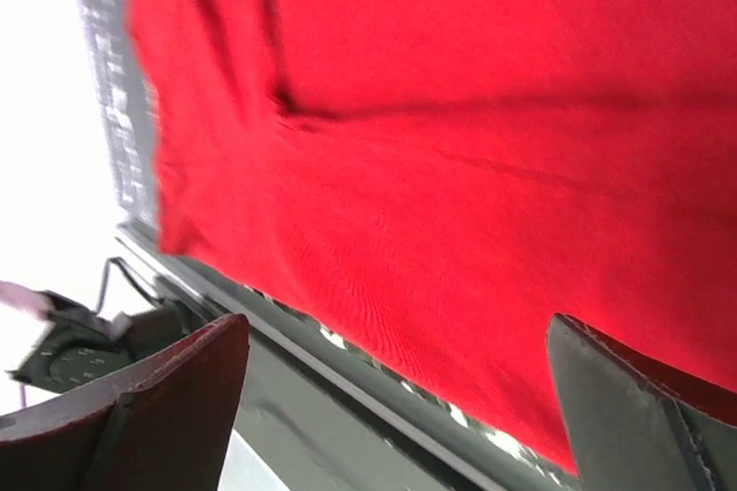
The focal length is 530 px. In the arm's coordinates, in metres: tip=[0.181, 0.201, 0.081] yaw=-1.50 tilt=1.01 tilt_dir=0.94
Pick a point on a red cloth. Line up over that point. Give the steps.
Red cloth: pixel (448, 138)
Going straight down, the gripper lands at: (541, 278)
Offset right in the picture ~ -0.047 m
Offset up in the picture ~ 0.046 m
Picture right, in the arm's axes = (cos(yaw), sin(yaw)) = (cos(-1.50), sin(-1.50)) = (0.071, -0.997)
Picture up, in the arm's axes = (-sin(yaw), cos(yaw)) = (0.997, 0.071)
Move = offset right * picture right + offset up * picture up = -0.047 * (0.071, -0.997) + 0.046 * (0.997, 0.071) = (0.043, 0.050) m
Target = tip + move = (0.181, 0.201) + (0.043, 0.050) = (0.224, 0.251) m
Distance to move = sqrt(0.043**2 + 0.050**2) = 0.066 m
Lined up to begin with (within 0.02 m)? 0.066 >= 0.02, so no
